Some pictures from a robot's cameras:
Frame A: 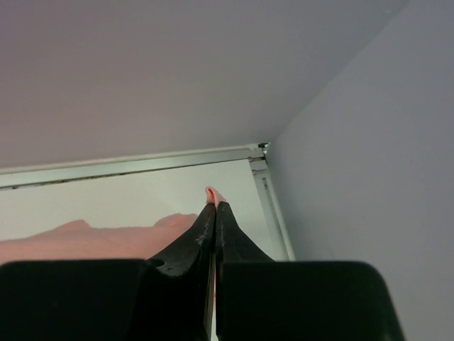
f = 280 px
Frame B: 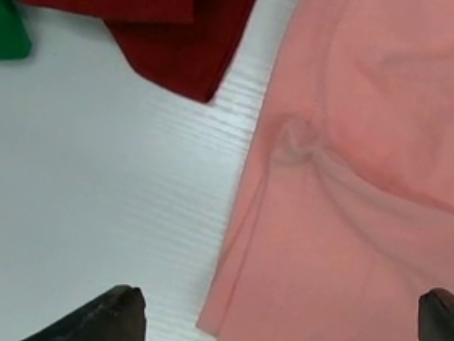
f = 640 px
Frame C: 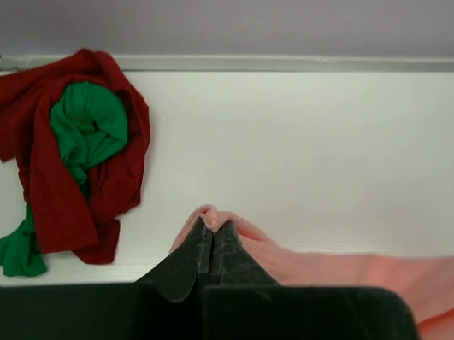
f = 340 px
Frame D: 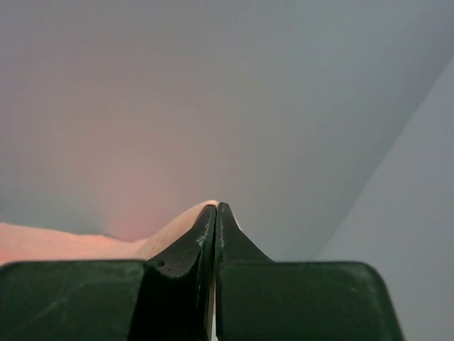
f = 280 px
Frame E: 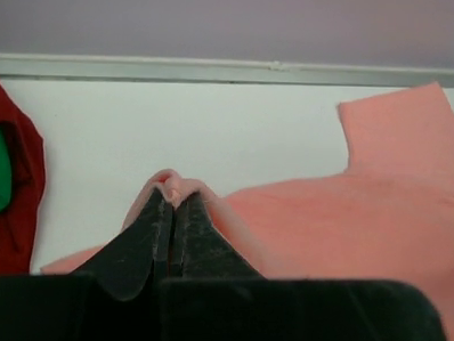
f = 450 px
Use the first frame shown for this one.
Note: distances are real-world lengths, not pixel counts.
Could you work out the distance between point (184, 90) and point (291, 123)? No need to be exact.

From point (184, 90) to point (291, 123) it is 25 cm.

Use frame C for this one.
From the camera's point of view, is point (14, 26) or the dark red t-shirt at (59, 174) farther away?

From the camera's viewpoint, the farther of the dark red t-shirt at (59, 174) and point (14, 26) is point (14, 26).

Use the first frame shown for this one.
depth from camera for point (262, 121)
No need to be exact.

By my estimate, point (262, 121) is 51 cm from the camera.

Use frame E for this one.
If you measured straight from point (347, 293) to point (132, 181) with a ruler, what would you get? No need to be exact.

The vector from point (347, 293) to point (132, 181) has a length of 50 cm.

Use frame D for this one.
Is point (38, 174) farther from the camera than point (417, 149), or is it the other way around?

Out of point (38, 174) and point (417, 149), the one further from the camera is point (38, 174).

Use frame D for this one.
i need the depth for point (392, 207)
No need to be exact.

In camera coordinates, point (392, 207) has a depth of 54 cm.

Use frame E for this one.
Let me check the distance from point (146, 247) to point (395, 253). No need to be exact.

The actual distance between point (146, 247) and point (395, 253) is close to 53 cm.

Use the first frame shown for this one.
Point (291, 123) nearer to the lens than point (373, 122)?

nope

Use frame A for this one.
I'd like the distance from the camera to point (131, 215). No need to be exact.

In camera coordinates, point (131, 215) has a depth of 47 cm.

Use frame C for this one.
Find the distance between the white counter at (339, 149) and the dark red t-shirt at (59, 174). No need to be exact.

The white counter at (339, 149) and the dark red t-shirt at (59, 174) are 43 cm apart.

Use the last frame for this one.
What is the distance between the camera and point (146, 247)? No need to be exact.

The scene depth at point (146, 247) is 9 cm.

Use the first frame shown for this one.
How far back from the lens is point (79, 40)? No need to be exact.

The z-distance from the camera to point (79, 40) is 25 cm.

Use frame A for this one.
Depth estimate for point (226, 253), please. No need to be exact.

Point (226, 253) lies at roughly 8 cm from the camera.

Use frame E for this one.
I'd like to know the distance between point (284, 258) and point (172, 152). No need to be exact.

As the crow flies, point (284, 258) to point (172, 152) is 18 cm.

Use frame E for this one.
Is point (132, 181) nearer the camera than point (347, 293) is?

nope

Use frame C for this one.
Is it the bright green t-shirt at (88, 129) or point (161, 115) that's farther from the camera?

Of the bright green t-shirt at (88, 129) and point (161, 115), the one farther from the camera is point (161, 115).

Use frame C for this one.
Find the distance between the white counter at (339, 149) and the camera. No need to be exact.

Along the camera's viewing axis, the white counter at (339, 149) is 56 cm out.

